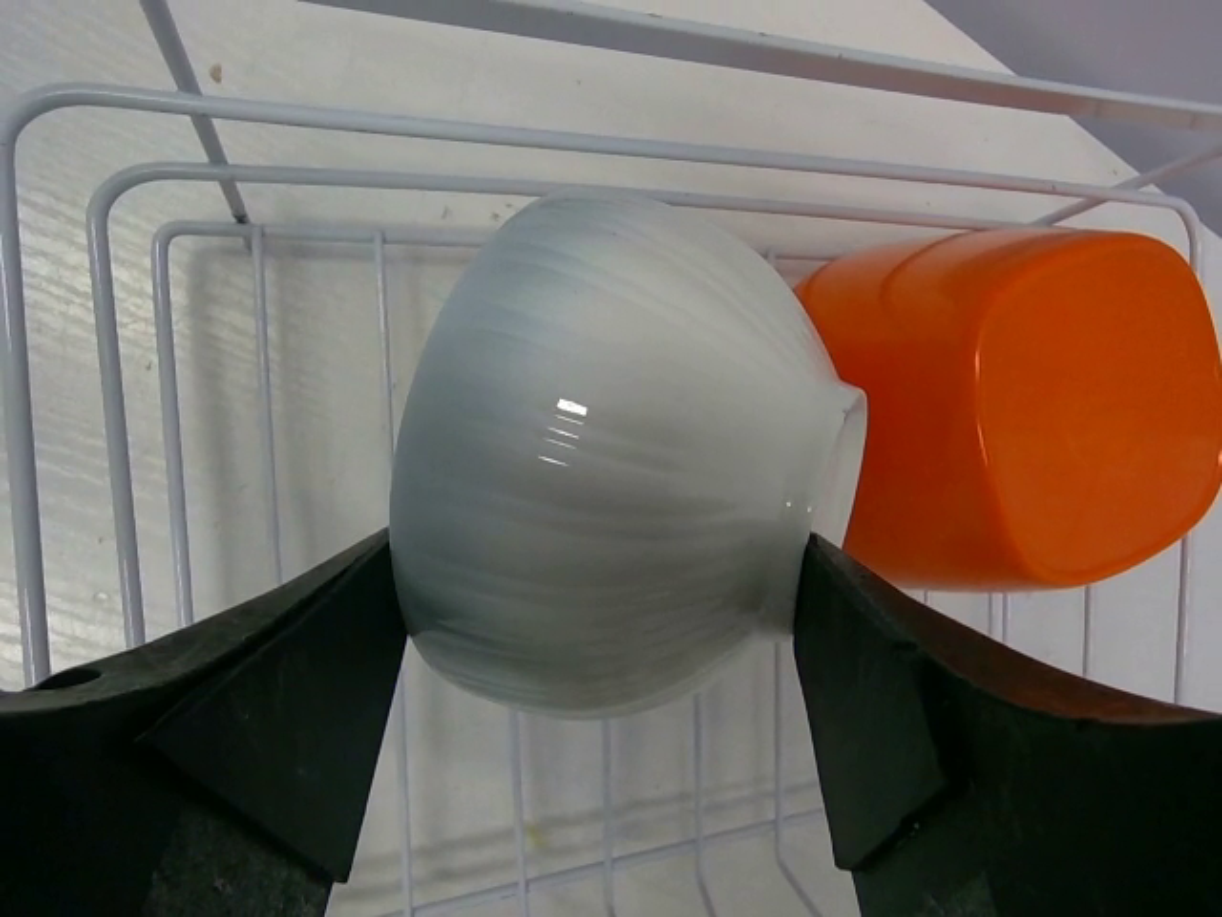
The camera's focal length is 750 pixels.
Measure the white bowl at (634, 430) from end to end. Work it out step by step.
Physical span ≈ 9.3 cm
Endpoints: (569, 715), (683, 214)
Span in the image = √((683 - 569)² + (715 - 214)²) = 514 px
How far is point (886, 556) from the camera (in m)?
0.210
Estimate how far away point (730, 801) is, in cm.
4.2
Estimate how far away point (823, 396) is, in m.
0.140
